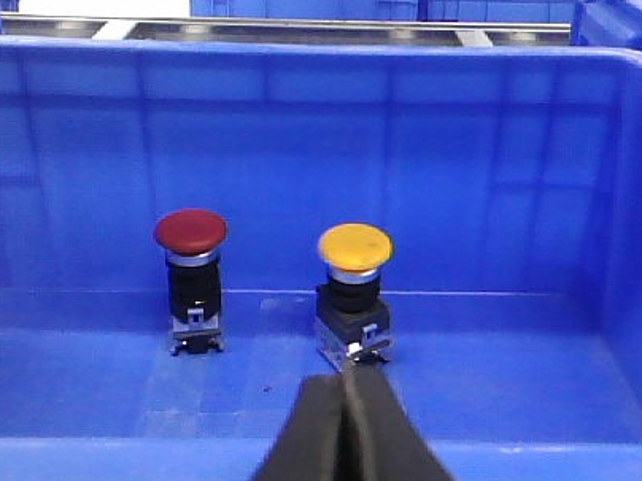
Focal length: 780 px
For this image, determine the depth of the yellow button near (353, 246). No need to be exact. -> around 39 cm
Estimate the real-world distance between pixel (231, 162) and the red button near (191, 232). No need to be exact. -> around 6 cm
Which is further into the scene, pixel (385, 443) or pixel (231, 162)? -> pixel (231, 162)
